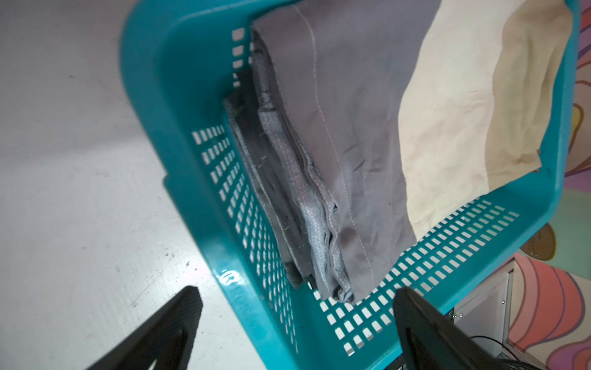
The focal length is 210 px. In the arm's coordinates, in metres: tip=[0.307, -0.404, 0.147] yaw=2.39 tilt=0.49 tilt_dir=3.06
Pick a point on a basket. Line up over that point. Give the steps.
Basket: pixel (185, 43)
Spot straight below the gripper: (247, 213)
Error right in the picture ≈ -0.038 m
Error up in the picture ≈ 0.104 m
Picture right, in the arm's axes = (cos(yaw), sin(yaw)) = (cos(2.39), sin(2.39)) = (-0.731, 0.683)
Picture up, in the arm's axes = (-sin(yaw), cos(yaw)) = (-0.683, -0.731)
Move = error right × picture right + error up × picture up = -0.038 × (-0.731, 0.683) + 0.104 × (-0.683, -0.731) = (-0.043, -0.102) m
New position = tip + move = (0.307, -0.404) + (-0.043, -0.102) = (0.264, -0.506) m
Length of the move = √((-0.043)² + (-0.102)²) = 0.111 m
Already lined up (within 0.02 m)? 0.111 ≥ 0.02, so no
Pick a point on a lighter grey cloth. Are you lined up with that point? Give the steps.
Lighter grey cloth: pixel (341, 48)
Spot straight below the gripper: (247, 213)
Error right in the picture ≈ 0.033 m
Error up in the picture ≈ 0.110 m
Picture right, in the arm's axes = (cos(yaw), sin(yaw)) = (cos(2.39), sin(2.39)) = (-0.731, 0.683)
Picture up, in the arm's axes = (-sin(yaw), cos(yaw)) = (-0.683, -0.731)
Move = error right × picture right + error up × picture up = 0.033 × (-0.731, 0.683) + 0.110 × (-0.683, -0.731) = (-0.099, -0.058) m
New position = tip + move = (0.307, -0.404) + (-0.099, -0.058) = (0.208, -0.462) m
Length of the move = √((-0.099)² + (-0.058)²) = 0.115 m
Lined up (within 0.02 m)? 0.115 ≥ 0.02, so no
